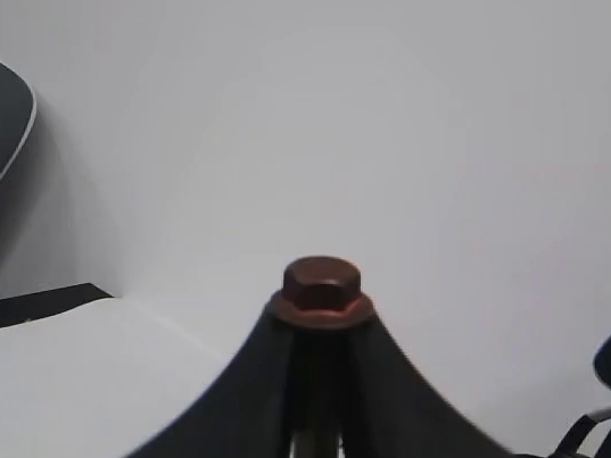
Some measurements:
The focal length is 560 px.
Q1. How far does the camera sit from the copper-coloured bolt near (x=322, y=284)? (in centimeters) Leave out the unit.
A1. 10.1

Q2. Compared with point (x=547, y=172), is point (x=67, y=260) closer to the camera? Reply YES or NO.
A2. NO

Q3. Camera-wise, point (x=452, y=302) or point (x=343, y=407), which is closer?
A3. point (x=343, y=407)

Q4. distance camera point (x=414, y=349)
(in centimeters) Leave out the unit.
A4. 67.3

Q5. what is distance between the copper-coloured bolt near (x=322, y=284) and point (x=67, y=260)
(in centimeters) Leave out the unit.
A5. 87.1

